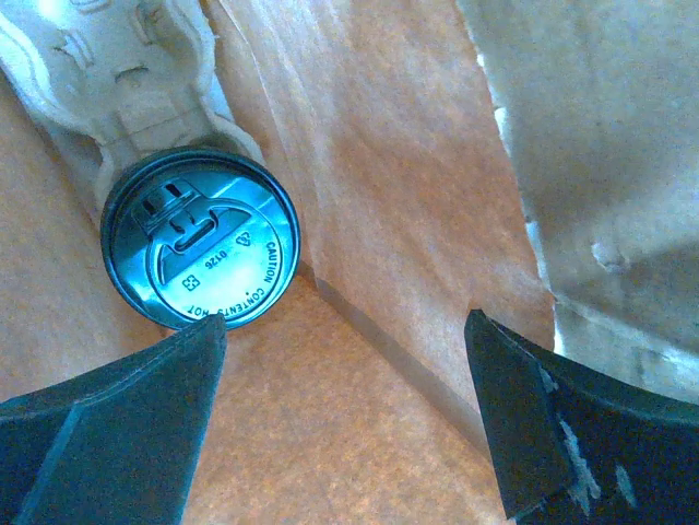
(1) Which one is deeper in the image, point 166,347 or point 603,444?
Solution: Point 166,347
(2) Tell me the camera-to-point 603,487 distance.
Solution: 0.069 meters
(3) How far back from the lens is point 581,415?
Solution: 0.076 meters
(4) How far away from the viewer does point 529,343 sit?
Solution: 0.113 meters
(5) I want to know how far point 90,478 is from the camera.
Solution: 0.072 meters
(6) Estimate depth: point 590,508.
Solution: 0.074 meters
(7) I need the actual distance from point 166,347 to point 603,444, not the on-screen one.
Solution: 0.097 meters
